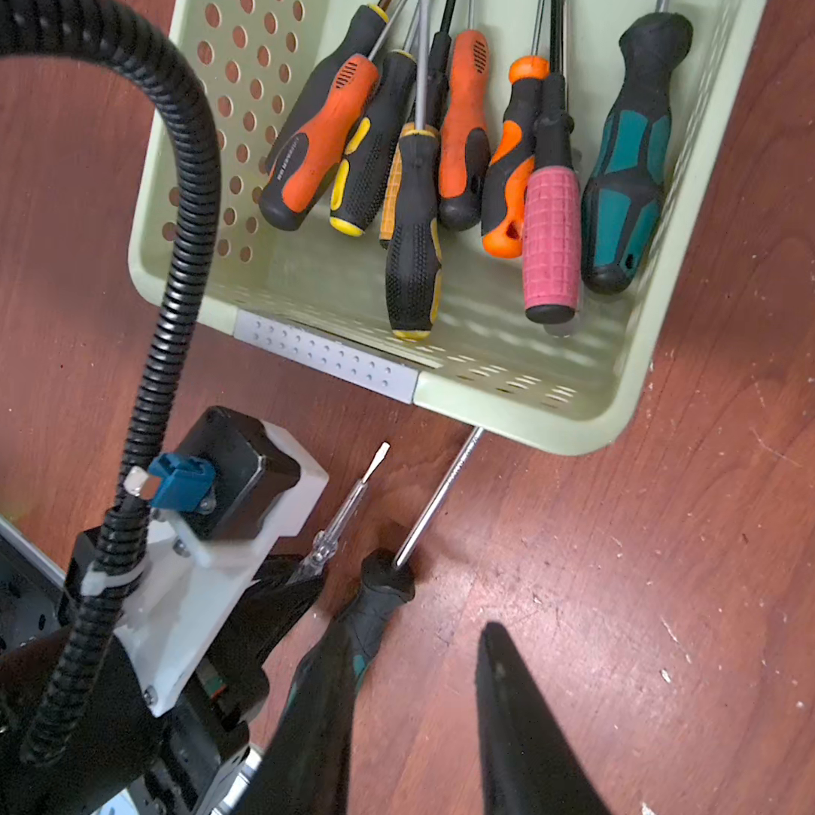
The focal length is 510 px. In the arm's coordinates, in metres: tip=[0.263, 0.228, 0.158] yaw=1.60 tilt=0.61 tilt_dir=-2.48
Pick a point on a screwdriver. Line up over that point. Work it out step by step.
Screwdriver: pixel (627, 182)
Where the gripper would land: (537, 484)
Offset right in the image ≈ 0.039 m
Offset up in the image ≈ 0.116 m
Image right, in the arm's axes = (cos(yaw), sin(yaw)) = (cos(1.60), sin(1.60)) = (-0.029, 1.000)
Image up, in the arm's axes = (-sin(yaw), cos(yaw)) = (-1.000, -0.029)
Move = offset right × image right + offset up × image up = 0.039 × (-0.029, 1.000) + 0.116 × (-1.000, -0.029) = (-0.117, 0.036) m
New position = tip + move = (0.263, 0.228) + (-0.117, 0.036) = (0.146, 0.264) m
Length of the move = √((-0.117)² + 0.036²) = 0.122 m
Already lined up (within 0.02 m)? 0.122 ≥ 0.02, so no
